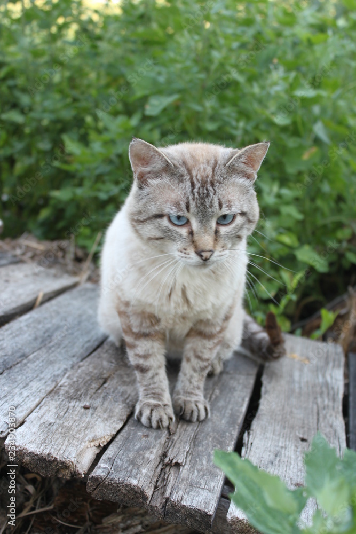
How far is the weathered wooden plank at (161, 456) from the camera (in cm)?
57.0
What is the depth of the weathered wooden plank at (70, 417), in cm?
60.4
